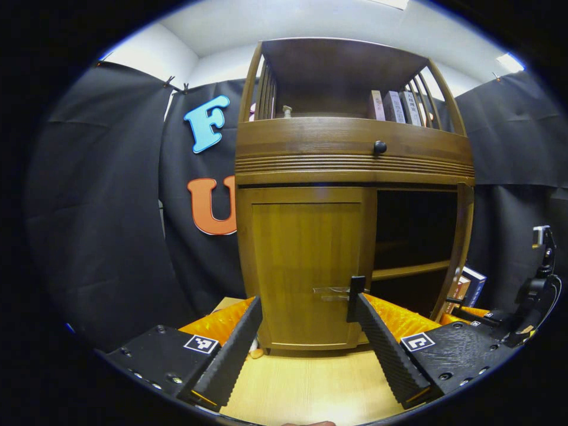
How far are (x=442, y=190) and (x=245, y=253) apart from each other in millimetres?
437

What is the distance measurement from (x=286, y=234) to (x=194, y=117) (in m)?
0.871

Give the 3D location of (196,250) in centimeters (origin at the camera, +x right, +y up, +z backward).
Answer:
(-42.9, -20.1, -83.5)

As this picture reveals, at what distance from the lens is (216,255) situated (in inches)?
33.12

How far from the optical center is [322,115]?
655 millimetres

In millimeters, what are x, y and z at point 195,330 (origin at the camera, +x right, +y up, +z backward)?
(-56, -77, -82)

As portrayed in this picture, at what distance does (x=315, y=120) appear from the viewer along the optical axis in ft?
1.031

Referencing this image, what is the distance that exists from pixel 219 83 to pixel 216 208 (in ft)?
2.576

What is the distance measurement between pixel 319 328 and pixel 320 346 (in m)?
0.088

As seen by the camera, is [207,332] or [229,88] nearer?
[207,332]

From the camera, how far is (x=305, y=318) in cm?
37.5

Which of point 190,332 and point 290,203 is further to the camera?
point 290,203

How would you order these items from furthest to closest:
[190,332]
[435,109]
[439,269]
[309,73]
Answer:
1. [309,73]
2. [435,109]
3. [439,269]
4. [190,332]

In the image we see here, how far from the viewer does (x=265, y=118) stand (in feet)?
1.760

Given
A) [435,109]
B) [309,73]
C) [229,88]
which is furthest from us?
[229,88]

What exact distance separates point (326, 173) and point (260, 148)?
0.430 feet

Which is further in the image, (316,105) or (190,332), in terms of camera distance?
(316,105)

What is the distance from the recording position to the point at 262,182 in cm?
32.8

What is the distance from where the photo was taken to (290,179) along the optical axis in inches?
12.72

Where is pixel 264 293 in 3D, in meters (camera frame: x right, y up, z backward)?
(-0.047, -0.197, -0.376)

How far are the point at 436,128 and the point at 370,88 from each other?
37.3 cm

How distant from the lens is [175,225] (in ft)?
2.662

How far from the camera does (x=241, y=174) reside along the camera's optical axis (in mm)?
334
